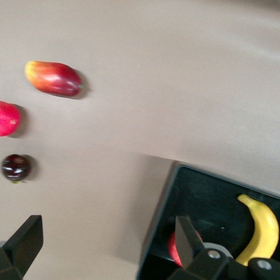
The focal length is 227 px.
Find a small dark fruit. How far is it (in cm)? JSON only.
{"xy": [15, 167], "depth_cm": 47.4}
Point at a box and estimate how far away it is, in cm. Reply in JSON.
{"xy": [164, 222], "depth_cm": 50.5}
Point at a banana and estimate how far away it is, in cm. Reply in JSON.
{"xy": [261, 230], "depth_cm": 45.1}
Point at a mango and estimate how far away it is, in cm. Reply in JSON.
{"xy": [53, 78], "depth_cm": 44.1}
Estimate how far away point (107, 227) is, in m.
0.520
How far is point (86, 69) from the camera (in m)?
0.490
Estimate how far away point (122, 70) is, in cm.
48.3
